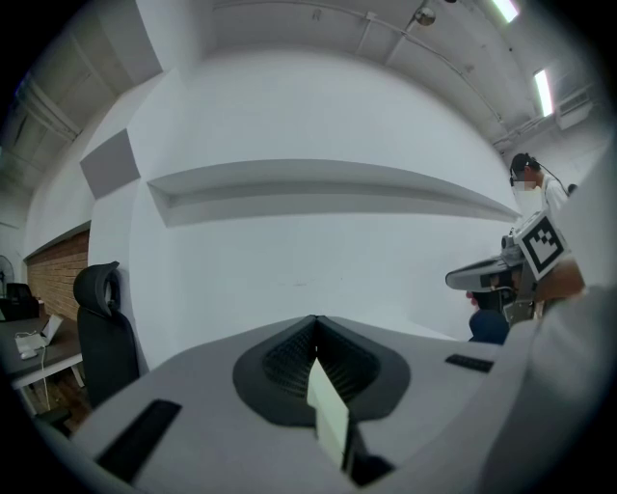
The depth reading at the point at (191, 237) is 50.5 cm.
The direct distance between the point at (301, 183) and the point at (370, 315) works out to 66.1 cm.
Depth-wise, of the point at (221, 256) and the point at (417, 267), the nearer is the point at (221, 256).
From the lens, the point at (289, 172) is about 52.4 cm away.
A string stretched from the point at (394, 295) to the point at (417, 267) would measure 21.1 cm.
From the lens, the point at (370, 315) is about 59.1 cm away.
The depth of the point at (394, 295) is 62.4 cm.
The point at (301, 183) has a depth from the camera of 61.0 cm.
